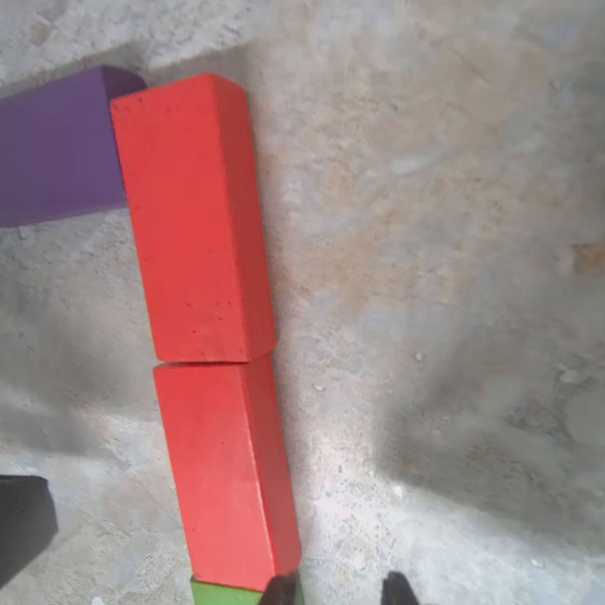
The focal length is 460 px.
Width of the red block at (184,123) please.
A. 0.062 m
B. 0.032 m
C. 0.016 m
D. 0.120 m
B

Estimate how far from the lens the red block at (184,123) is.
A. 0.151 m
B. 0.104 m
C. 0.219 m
B

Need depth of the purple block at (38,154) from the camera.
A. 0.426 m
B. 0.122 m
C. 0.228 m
B

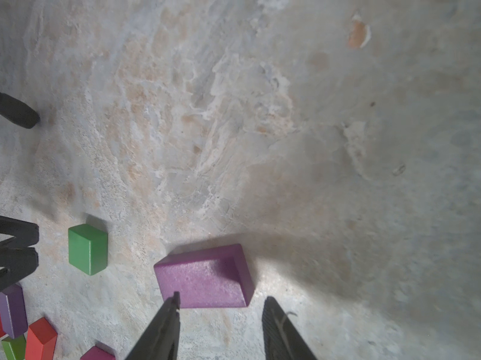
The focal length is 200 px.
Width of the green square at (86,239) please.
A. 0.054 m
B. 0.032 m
B

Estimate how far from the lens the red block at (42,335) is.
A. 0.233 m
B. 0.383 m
A

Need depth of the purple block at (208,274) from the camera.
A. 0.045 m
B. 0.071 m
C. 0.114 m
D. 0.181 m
C

